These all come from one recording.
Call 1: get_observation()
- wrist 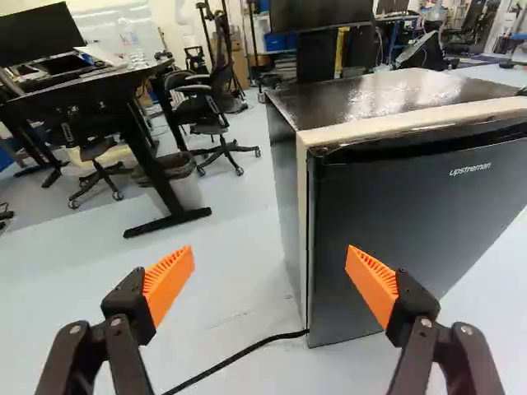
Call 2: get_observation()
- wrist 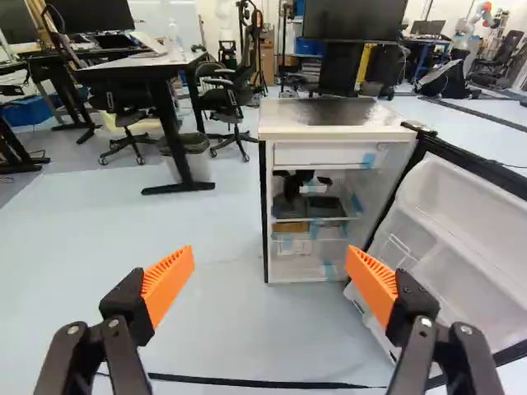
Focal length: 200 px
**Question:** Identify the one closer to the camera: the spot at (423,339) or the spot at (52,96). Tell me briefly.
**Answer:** The spot at (423,339), it seems.

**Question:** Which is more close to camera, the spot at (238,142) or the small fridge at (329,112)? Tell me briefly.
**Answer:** Going with the small fridge at (329,112).

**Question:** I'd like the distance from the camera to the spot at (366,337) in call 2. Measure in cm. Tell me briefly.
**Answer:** 80.7 cm from the camera.

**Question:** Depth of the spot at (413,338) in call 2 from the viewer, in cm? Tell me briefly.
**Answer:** Approximately 9.6 cm.

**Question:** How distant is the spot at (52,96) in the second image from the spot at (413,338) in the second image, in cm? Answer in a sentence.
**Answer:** That's roughly 461.9 cm.

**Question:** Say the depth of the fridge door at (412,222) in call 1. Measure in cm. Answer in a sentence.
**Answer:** The camera is 33.8 cm from the fridge door at (412,222) in call 1.

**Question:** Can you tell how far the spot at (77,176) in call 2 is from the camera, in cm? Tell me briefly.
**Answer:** Depth: 167.4 cm.

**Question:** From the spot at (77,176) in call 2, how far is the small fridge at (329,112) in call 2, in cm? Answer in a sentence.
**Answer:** They're about 214.3 cm apart.

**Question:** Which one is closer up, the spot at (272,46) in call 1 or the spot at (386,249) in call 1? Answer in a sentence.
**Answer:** Pretty sure it's the spot at (386,249) in call 1.

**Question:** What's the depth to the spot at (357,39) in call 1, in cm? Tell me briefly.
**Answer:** Around 347.9 cm.

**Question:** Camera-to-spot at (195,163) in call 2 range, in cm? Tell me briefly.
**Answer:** Approximately 147.4 cm.

